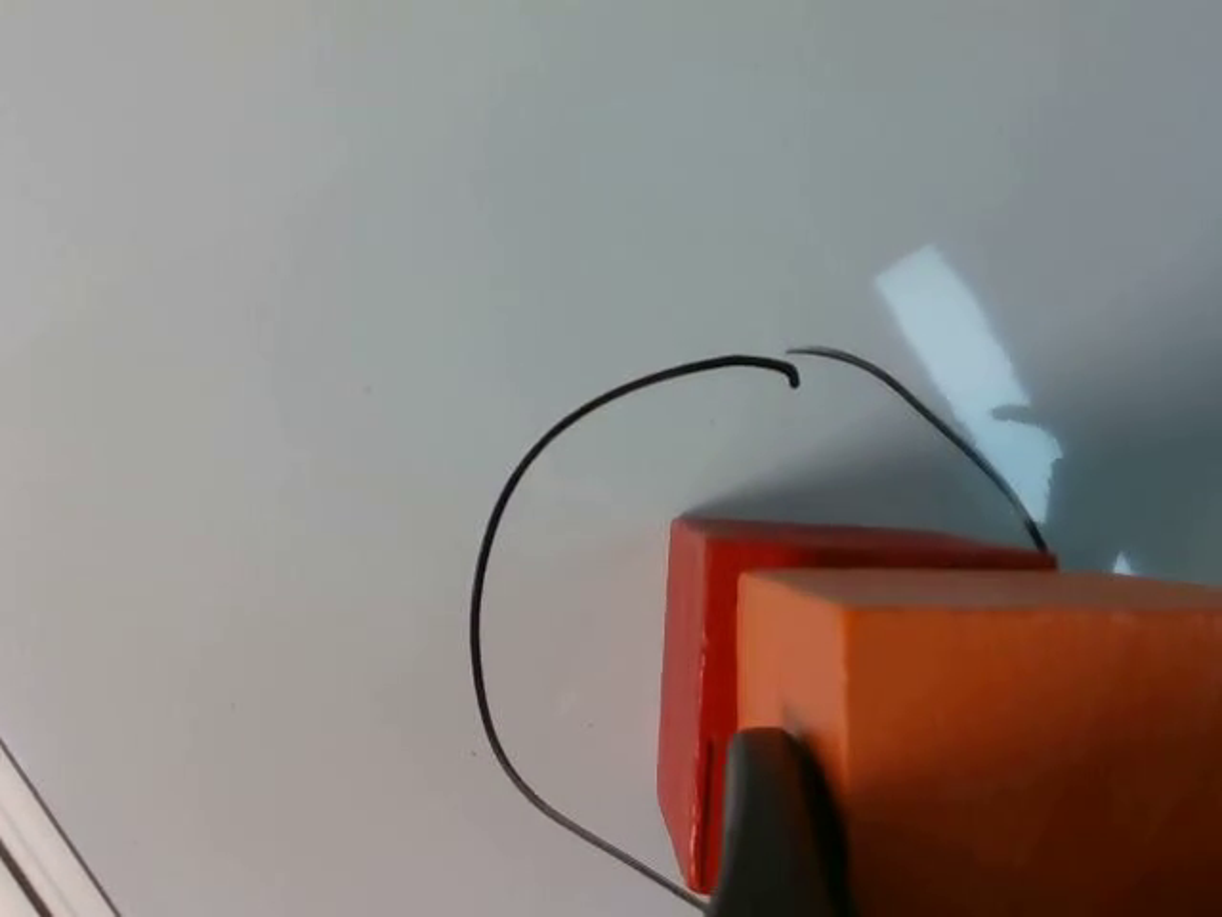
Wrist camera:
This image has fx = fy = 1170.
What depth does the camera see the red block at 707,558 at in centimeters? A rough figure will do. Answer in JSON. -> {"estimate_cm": 16}
